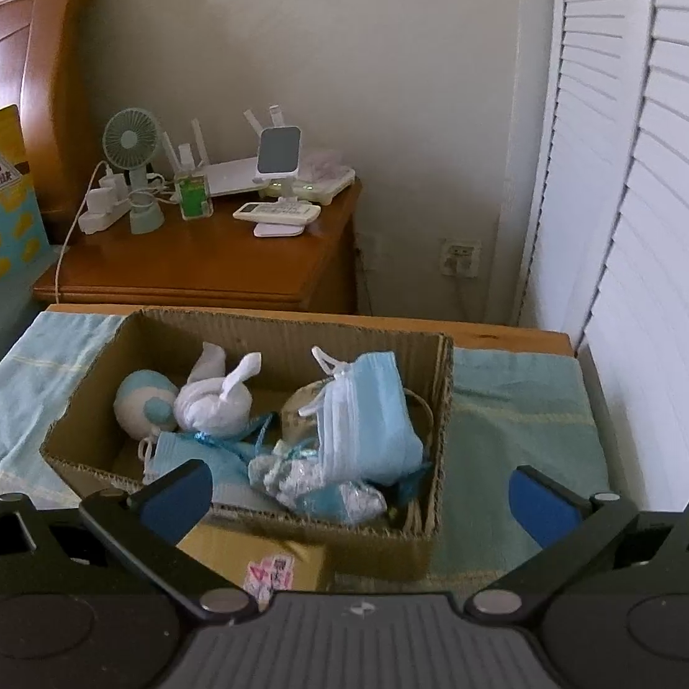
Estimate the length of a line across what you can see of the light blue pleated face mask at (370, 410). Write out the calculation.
Actual size: about 4.6 cm
Edges: (318, 427), (405, 399)
Apparent size = sqrt((405 - 318)^2 + (427 - 399)^2) = 91 px
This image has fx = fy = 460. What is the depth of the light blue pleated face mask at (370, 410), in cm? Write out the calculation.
Distance = focal length * actual size / apparent size = 460 * 4.6 / 91 = 23.3 cm
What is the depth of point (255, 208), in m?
0.678
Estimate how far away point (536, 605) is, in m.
0.053
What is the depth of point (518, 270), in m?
0.905
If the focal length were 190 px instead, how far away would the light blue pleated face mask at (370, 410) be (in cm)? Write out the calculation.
Distance = focal length * actual size / apparent size = 190 * 4.6 / 91 = 9.6 cm
